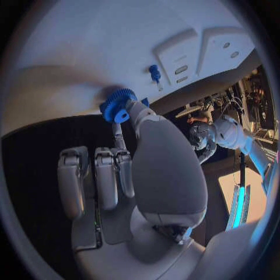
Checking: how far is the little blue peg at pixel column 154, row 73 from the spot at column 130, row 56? 42 millimeters
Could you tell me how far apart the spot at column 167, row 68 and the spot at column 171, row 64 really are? 9 millimeters
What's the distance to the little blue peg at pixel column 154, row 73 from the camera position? 96 millimeters
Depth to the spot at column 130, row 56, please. 68 millimeters
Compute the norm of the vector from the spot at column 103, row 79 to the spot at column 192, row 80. 204 millimeters
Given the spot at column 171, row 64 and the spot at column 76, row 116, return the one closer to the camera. the spot at column 171, row 64
